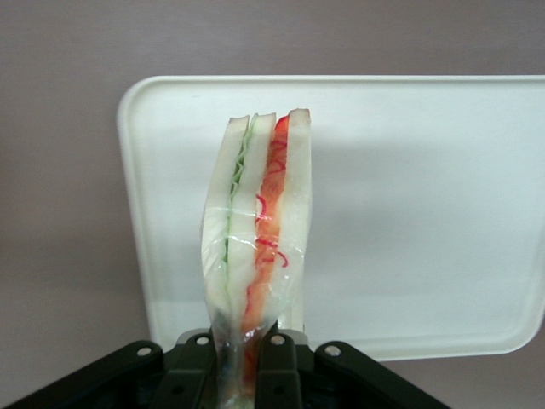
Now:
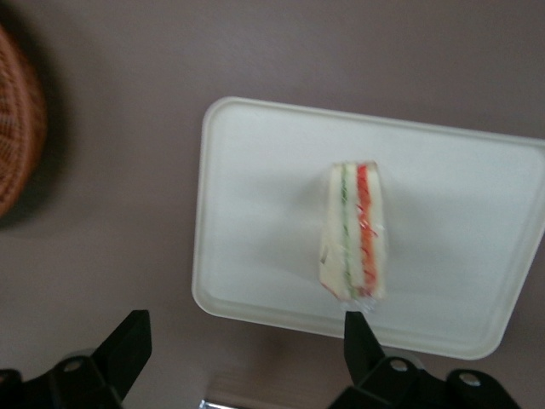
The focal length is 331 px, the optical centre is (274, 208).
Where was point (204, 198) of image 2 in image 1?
[142, 225]
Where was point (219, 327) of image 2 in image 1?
hidden
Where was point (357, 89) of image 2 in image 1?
[327, 39]
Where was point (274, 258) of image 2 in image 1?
hidden
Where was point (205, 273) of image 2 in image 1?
[166, 322]
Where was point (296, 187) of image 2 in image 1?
hidden
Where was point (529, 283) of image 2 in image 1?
out of view
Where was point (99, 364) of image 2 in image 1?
on the gripper
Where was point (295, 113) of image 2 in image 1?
[247, 87]
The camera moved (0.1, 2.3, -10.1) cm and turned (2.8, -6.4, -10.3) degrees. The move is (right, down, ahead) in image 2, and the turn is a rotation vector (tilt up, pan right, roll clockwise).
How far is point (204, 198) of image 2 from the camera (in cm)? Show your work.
Match in image 1: (142, 225)
Lens distortion: small
With the camera's turn undone = (142, 225) rotated by (-2.8, 6.4, 10.3) degrees = (181, 220)
Shift in x = 181 - 204 = -23 px
Pixels from centre = 181 - 274 = -93 px
Depth = (focal length × move right - pixels from centre × move ahead) / shift = (331 × 0.1 - (-93) × (-10.1)) / (-23) = (33.1 - 939.3) / (-23) = -906.2 / (-23) = 39.4 cm
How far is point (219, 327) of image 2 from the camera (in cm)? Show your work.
Match in image 1: hidden, so can't triangulate
Depth by eye ≈ 43.8 cm
